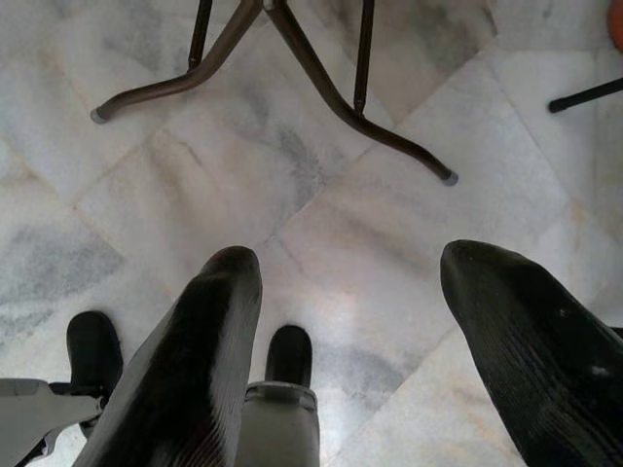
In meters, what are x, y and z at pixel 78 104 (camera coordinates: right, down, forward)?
(-0.413, -0.223, 0.684)

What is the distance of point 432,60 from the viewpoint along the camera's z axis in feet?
2.487

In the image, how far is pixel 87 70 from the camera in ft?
2.283

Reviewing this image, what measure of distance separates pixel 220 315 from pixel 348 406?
0.629 metres

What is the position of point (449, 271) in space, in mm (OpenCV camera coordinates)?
(35, 10, 99)

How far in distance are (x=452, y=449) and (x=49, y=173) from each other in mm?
811

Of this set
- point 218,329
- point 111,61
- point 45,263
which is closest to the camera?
point 218,329

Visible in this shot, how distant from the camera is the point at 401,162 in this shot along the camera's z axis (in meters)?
0.710

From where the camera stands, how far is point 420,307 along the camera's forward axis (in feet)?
2.193

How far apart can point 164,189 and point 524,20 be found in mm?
793

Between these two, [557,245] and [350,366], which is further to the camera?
[557,245]

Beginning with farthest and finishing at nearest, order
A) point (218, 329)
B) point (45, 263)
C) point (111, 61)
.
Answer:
point (111, 61) → point (45, 263) → point (218, 329)

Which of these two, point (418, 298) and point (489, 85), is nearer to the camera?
point (418, 298)

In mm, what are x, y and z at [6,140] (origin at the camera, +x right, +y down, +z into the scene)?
(-525, -155, 665)

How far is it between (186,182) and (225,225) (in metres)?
0.102

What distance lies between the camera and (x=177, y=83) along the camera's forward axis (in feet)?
1.811

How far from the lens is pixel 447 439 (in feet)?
2.083

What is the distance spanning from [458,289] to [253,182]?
24.16 inches

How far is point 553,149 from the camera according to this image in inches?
29.73

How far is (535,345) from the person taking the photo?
0.063m

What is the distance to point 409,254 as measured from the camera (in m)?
0.683

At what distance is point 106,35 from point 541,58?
848 mm

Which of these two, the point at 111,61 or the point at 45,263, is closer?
the point at 45,263
